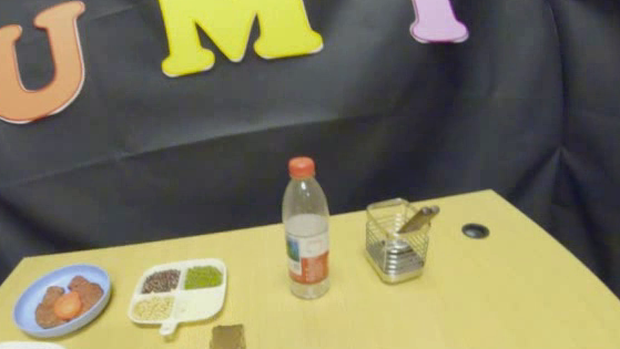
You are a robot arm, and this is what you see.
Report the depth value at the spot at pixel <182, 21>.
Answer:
Roughly 69.7 cm.
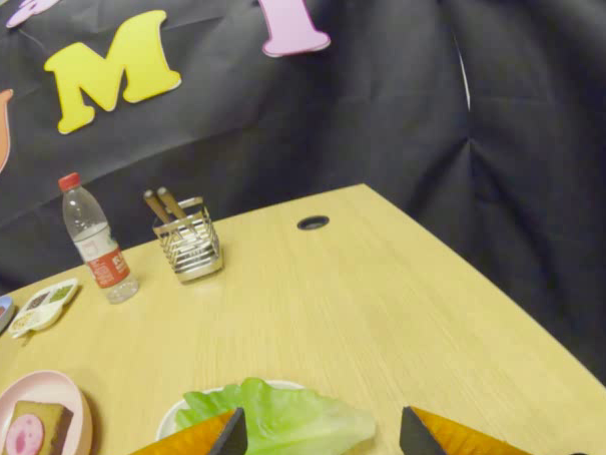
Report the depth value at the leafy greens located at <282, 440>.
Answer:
Roughly 16.0 cm.
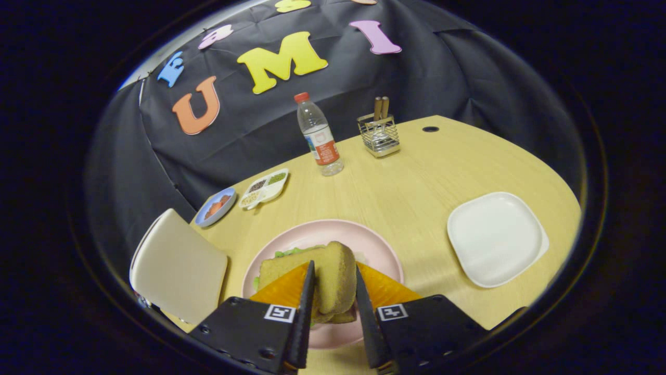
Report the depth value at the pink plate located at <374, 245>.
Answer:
Roughly 19.0 cm.
